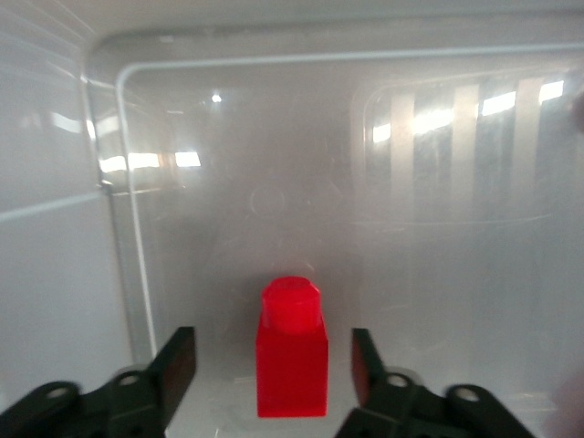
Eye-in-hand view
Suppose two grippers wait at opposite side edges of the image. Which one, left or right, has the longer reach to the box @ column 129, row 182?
Right
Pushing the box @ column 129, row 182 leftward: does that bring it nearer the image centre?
No
